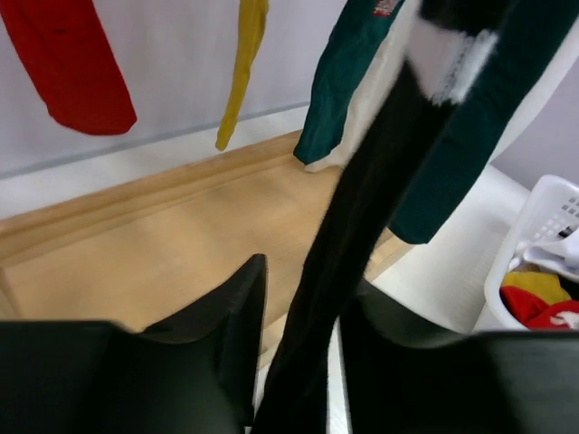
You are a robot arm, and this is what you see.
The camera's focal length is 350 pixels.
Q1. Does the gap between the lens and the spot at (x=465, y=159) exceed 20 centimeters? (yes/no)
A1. Yes.

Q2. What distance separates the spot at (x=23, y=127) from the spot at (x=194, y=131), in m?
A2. The distance is about 0.231 meters.

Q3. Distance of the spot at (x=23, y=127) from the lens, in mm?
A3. Depth: 416 millimeters.

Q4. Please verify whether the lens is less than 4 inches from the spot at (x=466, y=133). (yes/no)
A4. No.

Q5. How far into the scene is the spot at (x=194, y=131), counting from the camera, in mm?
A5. Roughly 580 millimeters.

